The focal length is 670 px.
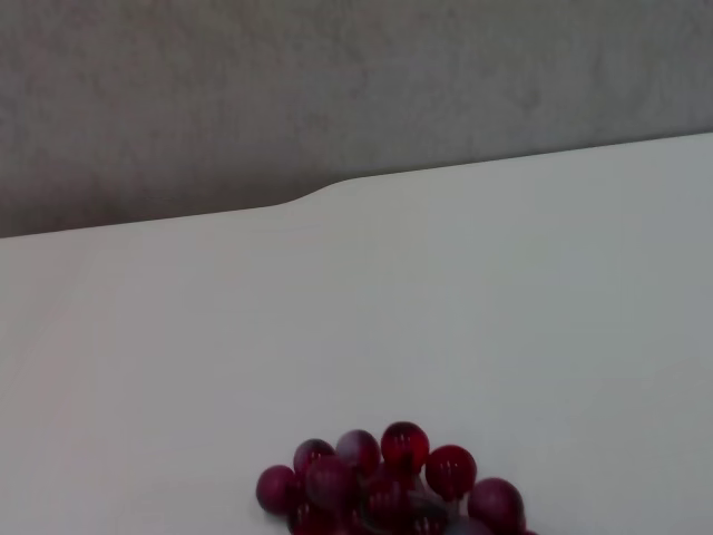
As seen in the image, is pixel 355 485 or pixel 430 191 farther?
pixel 430 191

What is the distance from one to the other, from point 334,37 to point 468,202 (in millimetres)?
138

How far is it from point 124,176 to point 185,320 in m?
0.166

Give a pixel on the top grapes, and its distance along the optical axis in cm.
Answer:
[384, 480], 26.0 cm

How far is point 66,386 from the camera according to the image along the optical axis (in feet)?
1.220

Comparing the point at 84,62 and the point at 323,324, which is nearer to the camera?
the point at 323,324

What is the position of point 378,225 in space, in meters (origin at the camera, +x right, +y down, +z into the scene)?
(0.009, -0.029, 0.448)

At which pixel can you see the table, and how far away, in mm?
(446, 290), 387 mm

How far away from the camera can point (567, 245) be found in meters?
0.403

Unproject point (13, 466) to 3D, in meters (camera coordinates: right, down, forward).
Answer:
(-0.170, 0.096, 0.331)

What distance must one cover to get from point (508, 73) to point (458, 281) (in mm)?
151

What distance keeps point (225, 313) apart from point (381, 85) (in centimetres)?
18.5

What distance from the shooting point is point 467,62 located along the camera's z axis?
1.449 feet

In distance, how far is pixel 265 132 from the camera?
48.2 cm

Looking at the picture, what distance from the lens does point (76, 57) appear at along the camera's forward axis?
452mm

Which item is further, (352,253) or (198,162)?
(198,162)

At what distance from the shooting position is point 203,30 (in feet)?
1.431

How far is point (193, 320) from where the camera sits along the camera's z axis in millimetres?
401

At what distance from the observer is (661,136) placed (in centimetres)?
47.0
